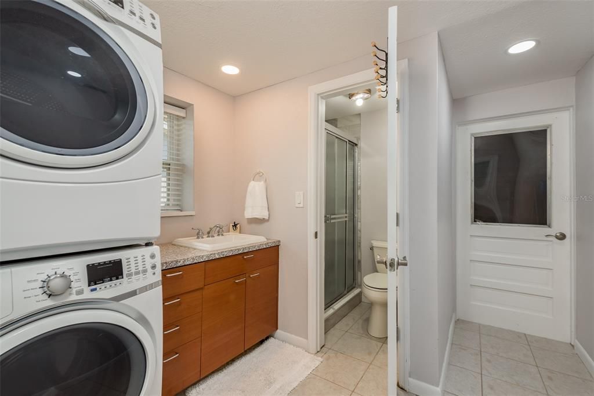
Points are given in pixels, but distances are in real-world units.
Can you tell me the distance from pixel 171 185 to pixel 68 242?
153cm

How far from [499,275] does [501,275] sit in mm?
18

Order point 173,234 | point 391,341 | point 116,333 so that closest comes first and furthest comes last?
1. point 116,333
2. point 391,341
3. point 173,234

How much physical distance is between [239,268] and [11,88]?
4.93 feet

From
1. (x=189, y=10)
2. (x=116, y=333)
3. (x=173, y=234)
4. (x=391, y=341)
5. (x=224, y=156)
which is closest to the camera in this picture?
(x=116, y=333)

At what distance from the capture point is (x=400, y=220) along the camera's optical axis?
5.44 feet

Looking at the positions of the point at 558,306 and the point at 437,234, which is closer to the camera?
the point at 437,234

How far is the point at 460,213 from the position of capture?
269 cm

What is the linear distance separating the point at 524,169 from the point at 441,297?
1.66 meters

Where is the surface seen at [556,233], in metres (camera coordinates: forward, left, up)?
(2.28, -2.26, -0.31)

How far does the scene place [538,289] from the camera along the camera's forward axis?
236cm

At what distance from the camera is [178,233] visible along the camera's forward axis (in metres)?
2.14

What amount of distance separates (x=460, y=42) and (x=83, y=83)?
203 centimetres

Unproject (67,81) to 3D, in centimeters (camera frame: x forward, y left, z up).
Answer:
(77, 68, 34)

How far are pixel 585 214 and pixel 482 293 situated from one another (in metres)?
1.08

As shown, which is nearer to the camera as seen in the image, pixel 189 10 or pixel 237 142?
pixel 189 10

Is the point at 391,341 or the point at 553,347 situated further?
the point at 553,347

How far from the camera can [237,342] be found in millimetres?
1901

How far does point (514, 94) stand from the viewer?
2369 mm

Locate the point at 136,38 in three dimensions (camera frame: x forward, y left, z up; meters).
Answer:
(0.93, 0.57, 0.57)

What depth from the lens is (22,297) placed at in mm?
676

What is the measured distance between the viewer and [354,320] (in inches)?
105

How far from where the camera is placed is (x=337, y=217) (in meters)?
2.91
